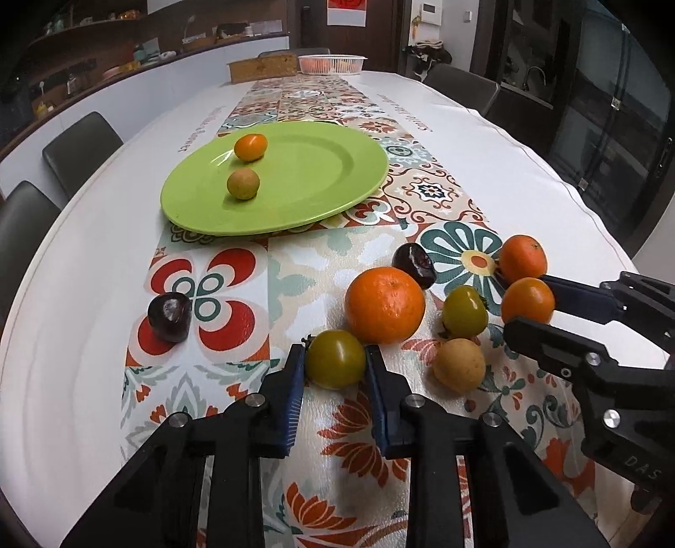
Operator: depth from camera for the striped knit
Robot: The camera can't see the striped knit from here.
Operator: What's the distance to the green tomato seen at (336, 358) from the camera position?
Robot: 10.9cm
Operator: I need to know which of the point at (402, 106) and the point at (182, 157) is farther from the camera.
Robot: the point at (402, 106)
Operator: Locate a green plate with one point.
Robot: (338, 177)
